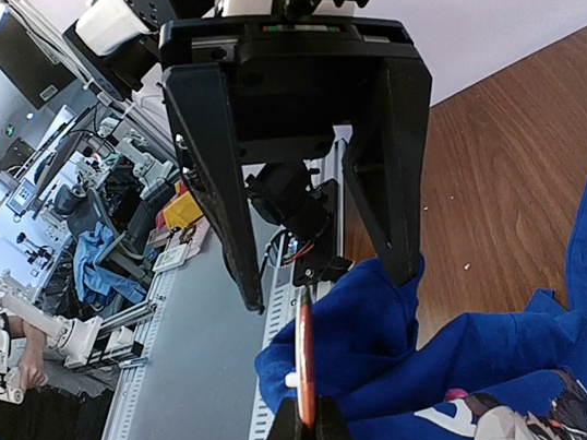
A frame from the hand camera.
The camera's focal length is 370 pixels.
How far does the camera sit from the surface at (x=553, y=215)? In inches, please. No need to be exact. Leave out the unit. 13
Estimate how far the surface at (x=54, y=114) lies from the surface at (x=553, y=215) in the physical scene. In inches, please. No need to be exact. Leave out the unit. 187
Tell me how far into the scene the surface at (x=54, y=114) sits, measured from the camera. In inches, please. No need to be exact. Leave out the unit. 145
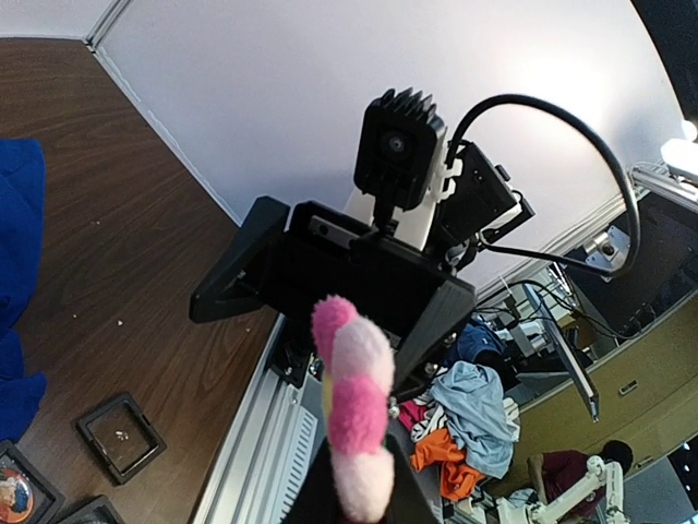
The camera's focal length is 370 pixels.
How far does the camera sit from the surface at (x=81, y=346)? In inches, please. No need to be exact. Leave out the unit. 12
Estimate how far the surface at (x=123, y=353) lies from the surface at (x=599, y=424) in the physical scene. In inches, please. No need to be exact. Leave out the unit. 115
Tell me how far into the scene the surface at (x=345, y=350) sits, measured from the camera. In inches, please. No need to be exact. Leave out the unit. 3
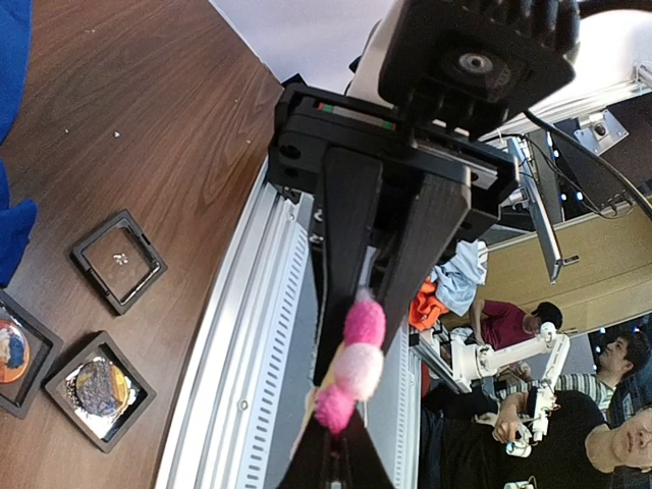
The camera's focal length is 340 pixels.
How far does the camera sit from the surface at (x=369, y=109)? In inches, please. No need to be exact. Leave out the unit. 5
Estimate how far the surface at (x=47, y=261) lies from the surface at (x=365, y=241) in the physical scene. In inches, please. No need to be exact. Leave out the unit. 10
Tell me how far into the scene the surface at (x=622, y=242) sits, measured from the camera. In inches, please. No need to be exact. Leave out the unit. 84
